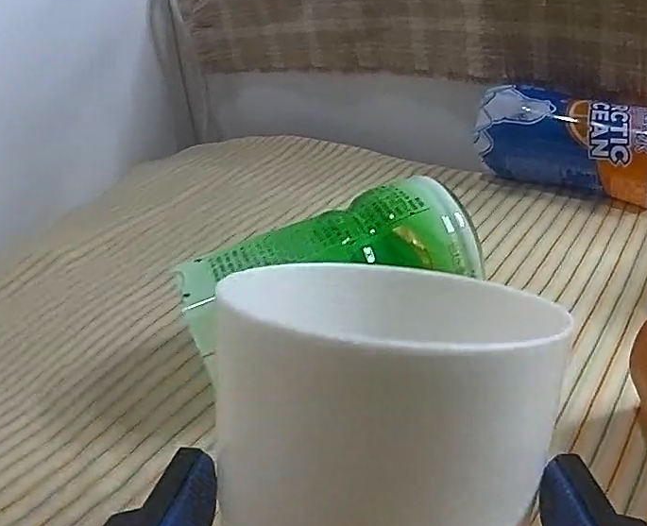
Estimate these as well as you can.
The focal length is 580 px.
Relative to the camera, point (239, 161) sits at a depth of 19.1 in.
Looking through the camera, point (454, 459) is about 3.4 in away.
The distance between the camera and point (631, 299) comes out to 10.3 in.
The real-world distance between point (127, 448) and point (631, 299) is approximately 9.6 in.
The camera is separated from point (577, 396) by 8.4 in.
